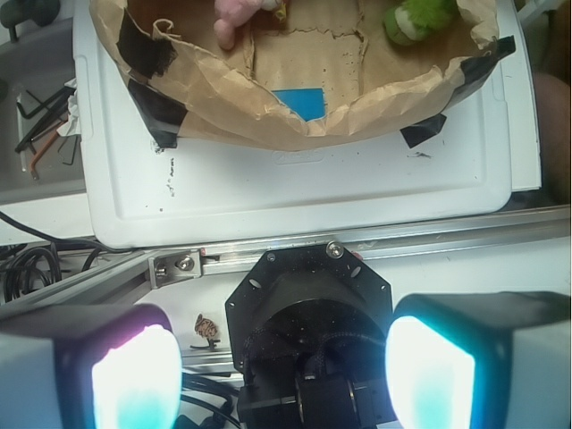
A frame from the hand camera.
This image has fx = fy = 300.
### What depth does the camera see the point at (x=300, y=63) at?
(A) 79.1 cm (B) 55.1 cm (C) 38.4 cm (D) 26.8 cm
D

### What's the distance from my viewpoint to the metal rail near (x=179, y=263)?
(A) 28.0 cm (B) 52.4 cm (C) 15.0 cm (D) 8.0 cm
A

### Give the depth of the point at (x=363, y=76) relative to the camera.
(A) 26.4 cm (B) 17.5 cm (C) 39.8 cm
A

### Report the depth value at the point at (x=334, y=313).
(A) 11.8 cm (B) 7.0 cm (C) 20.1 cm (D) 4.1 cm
C

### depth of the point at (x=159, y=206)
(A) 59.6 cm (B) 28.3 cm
B

